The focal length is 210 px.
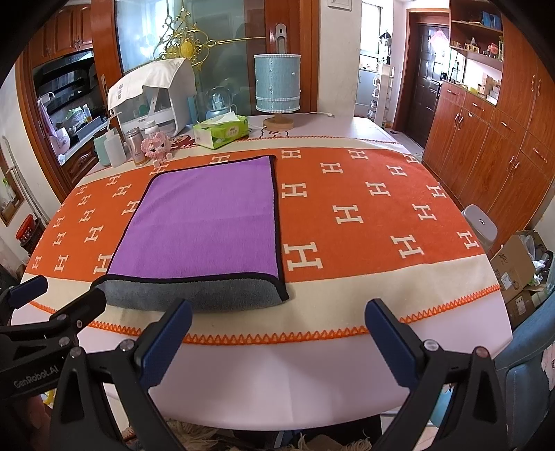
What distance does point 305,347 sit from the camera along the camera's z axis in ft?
0.70

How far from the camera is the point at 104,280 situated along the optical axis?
23.3cm

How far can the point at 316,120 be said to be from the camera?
668mm

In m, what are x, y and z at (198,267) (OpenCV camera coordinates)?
(-0.111, 0.040, 0.280)

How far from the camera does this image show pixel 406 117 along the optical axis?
2436mm

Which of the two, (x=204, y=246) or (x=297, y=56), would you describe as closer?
(x=204, y=246)

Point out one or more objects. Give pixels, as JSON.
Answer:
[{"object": "cardboard box", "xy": [517, 267]}]

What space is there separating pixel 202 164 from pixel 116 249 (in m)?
0.28

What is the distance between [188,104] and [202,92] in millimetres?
79

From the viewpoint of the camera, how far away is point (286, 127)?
0.60m

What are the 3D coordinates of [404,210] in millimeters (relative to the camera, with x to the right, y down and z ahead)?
(243, -55, 353)

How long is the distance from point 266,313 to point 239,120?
0.52m

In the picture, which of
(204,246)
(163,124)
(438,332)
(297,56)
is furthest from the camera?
(163,124)

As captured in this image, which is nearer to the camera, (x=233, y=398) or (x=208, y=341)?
(x=233, y=398)

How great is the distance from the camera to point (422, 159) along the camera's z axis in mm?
1799

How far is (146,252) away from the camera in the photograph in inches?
11.64

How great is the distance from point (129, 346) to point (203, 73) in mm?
894

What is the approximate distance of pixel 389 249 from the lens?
0.970ft
